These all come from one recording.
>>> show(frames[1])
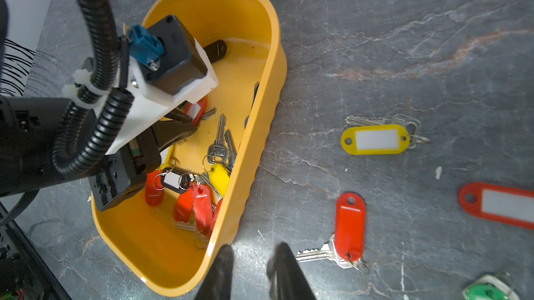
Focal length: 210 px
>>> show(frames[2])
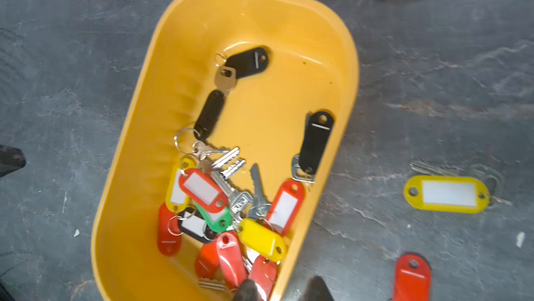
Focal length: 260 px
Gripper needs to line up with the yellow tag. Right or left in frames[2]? Right.
